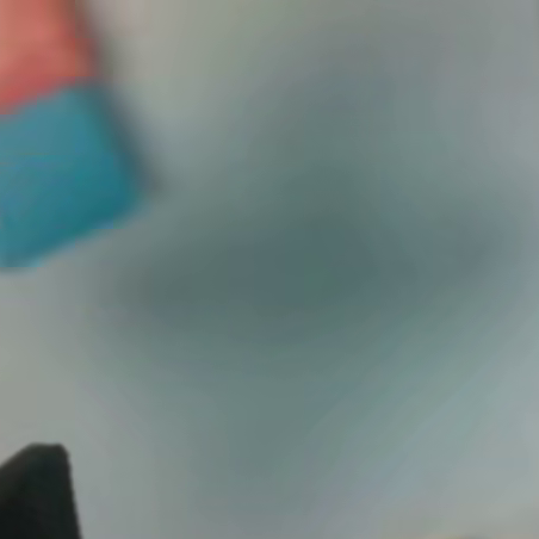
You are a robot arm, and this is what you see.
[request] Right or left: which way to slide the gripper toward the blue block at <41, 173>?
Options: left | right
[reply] left
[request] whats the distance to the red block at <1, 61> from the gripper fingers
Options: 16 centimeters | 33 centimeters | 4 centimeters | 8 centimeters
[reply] 16 centimeters
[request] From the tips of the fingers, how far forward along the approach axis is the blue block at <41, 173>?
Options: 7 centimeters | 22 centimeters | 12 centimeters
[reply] 12 centimeters
